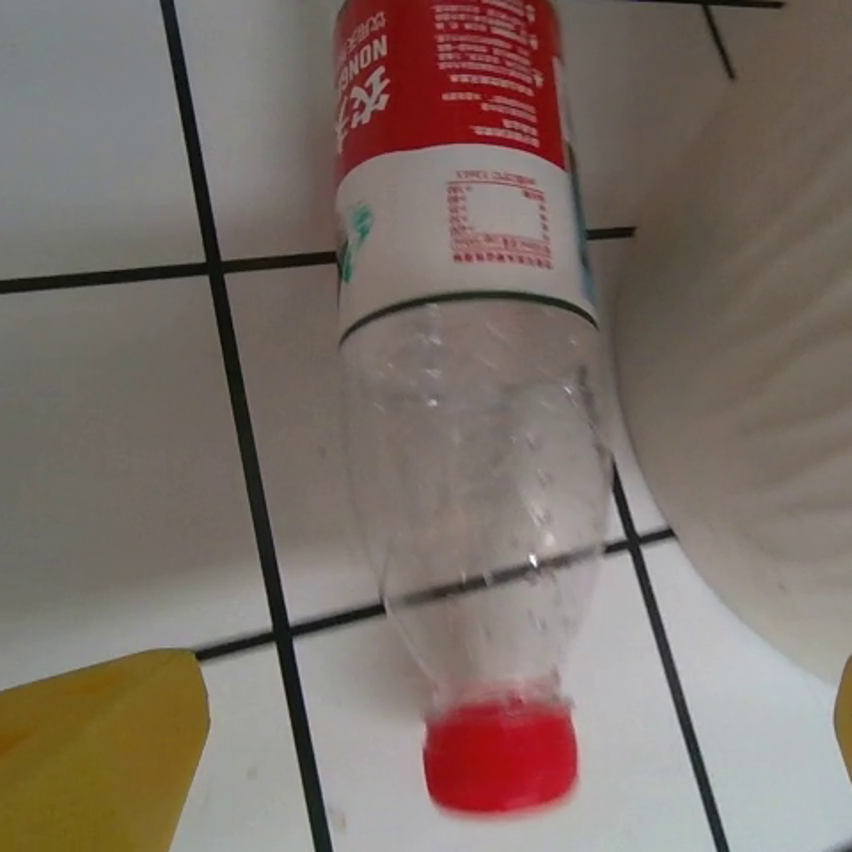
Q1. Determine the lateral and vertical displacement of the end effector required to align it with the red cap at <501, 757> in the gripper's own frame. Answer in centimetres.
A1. left 0.4, then down 4.6

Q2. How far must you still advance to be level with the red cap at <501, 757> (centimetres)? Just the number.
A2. 2.5

